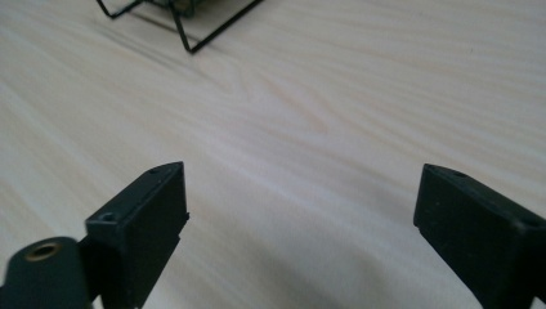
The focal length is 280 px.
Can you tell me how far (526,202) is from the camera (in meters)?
0.136

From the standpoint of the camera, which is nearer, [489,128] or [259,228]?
[259,228]

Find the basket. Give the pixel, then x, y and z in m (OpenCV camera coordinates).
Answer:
(179, 27), at (-0.066, -0.090, 0.199)

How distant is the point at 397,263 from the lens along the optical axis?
125mm

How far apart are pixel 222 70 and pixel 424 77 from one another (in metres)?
0.142

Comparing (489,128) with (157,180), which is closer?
(157,180)

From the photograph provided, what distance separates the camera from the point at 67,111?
0.195 metres

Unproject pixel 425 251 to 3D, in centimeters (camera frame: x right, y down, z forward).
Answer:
(7.0, 4.4, 12.7)

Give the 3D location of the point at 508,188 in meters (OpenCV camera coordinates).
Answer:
(0.119, 0.017, 0.141)

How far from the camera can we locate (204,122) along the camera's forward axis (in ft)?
0.590

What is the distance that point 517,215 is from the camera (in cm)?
6.2

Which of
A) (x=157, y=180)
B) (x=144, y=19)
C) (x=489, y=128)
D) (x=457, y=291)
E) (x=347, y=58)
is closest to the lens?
(x=157, y=180)

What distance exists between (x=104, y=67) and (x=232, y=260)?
7.35 inches

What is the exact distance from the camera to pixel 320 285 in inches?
4.81

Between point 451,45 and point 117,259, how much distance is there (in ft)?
0.796

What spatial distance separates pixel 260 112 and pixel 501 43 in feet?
0.603

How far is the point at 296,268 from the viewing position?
5.00 inches

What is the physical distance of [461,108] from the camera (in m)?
0.171
